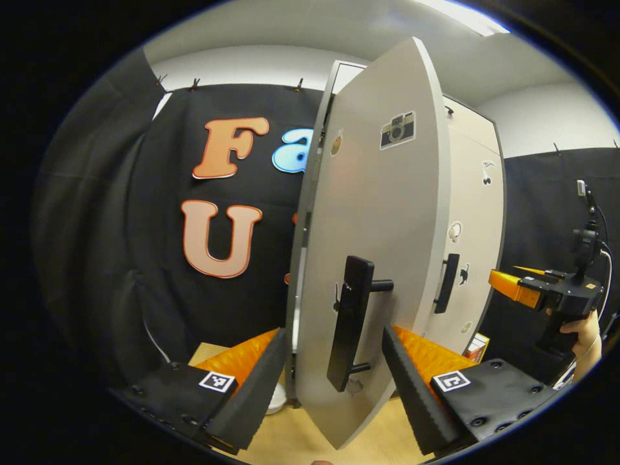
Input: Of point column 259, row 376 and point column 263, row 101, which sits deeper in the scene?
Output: Farther: point column 263, row 101
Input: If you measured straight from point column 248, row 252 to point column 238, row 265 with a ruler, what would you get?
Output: My estimate is 7.3 cm.
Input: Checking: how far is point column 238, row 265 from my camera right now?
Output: Roughly 75.8 cm.
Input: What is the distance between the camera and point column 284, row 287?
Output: About 79.8 cm.
